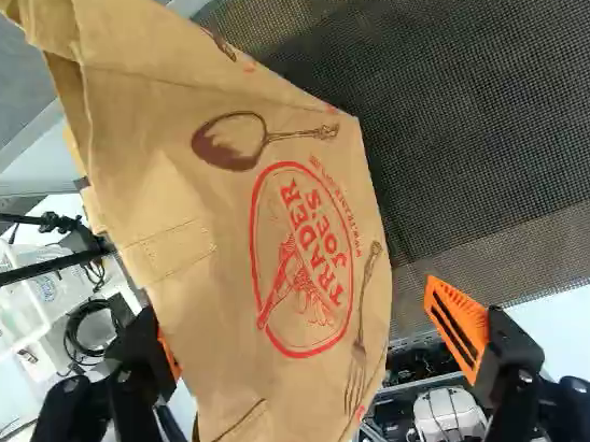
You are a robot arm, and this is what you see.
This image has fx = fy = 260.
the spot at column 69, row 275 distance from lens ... 62.4 cm
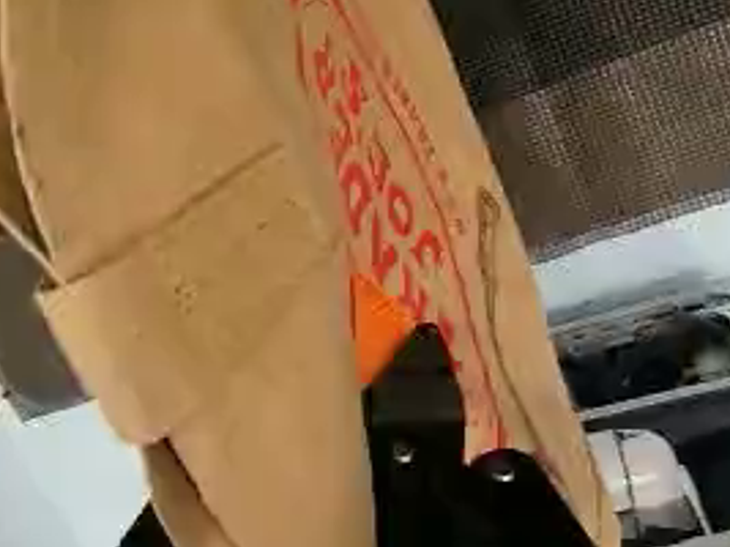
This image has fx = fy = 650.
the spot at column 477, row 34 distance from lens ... 43.0 cm
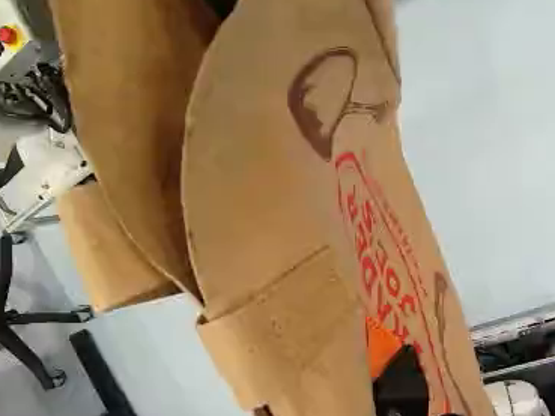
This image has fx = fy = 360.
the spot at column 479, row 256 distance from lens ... 98.7 cm
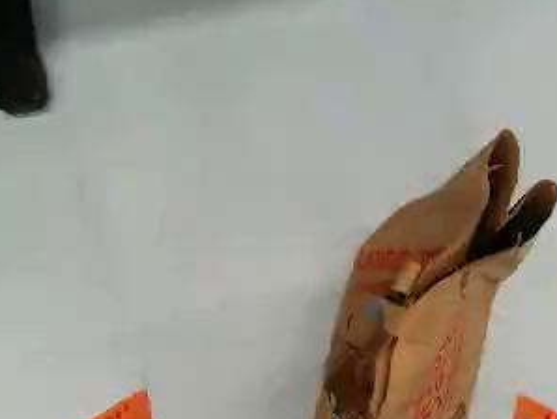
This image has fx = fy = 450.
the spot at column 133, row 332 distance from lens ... 62.4 cm
